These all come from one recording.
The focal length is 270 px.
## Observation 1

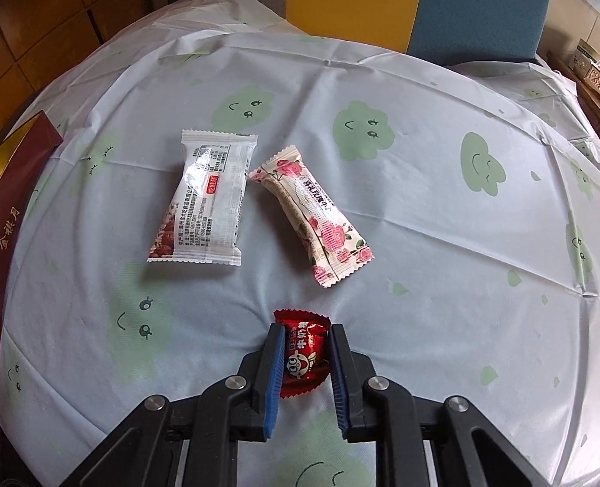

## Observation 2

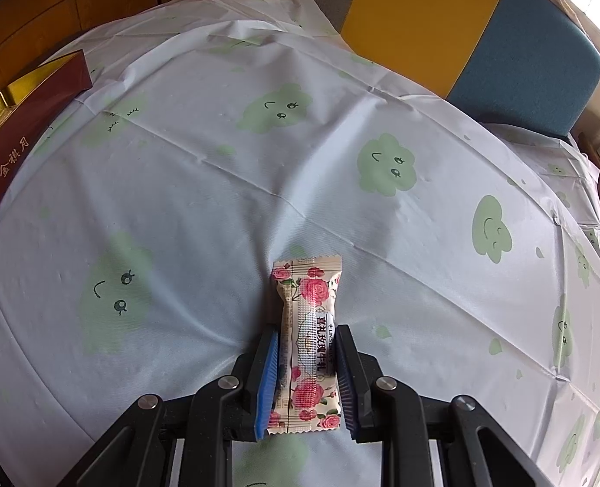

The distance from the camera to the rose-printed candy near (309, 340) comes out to 10.6 cm.
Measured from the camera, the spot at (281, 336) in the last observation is 10.8 cm away.
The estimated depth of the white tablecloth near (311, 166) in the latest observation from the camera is 16.3 cm.
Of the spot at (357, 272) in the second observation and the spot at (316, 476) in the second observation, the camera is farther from the spot at (357, 272) in the second observation.
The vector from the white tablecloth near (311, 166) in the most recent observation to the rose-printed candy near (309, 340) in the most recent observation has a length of 10.6 cm.
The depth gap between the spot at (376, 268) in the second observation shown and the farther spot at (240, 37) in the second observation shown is 10.5 cm.
